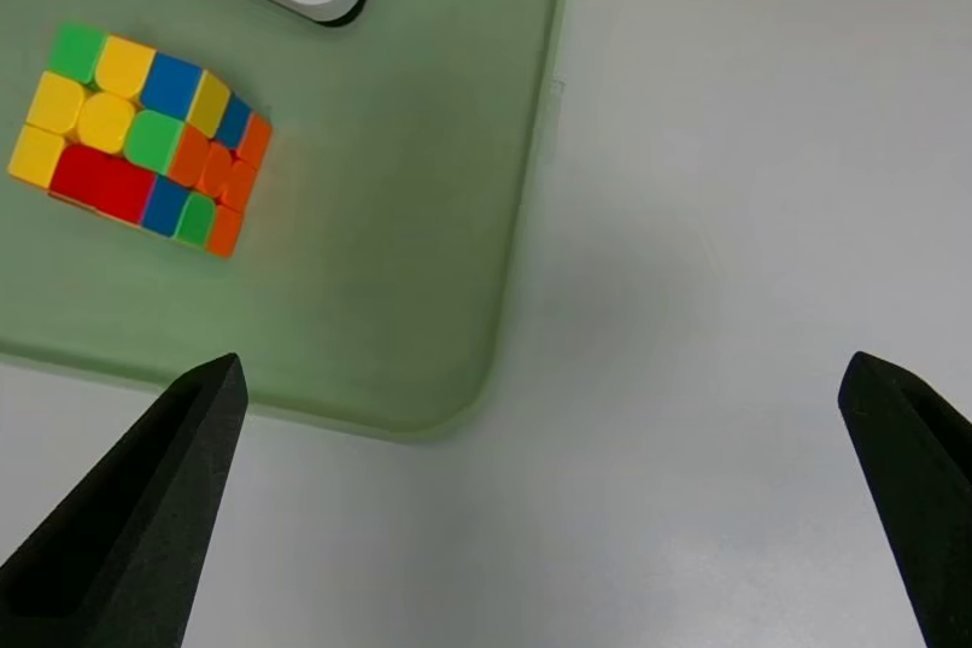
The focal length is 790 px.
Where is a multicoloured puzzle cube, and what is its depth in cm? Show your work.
Position in the image: (142, 144)
Edges: (116, 219), (174, 56)
Size in the image = sqrt((174 - 116)^2 + (219 - 56)^2) = 173 px
Actual size ≈ 5.5 cm
Distance from the camera = focal length * actual size / size in the image = 790 * 5.5 / 173 = 25.1 cm
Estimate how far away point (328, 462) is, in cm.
29.9
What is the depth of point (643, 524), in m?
0.278
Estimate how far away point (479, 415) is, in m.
0.288
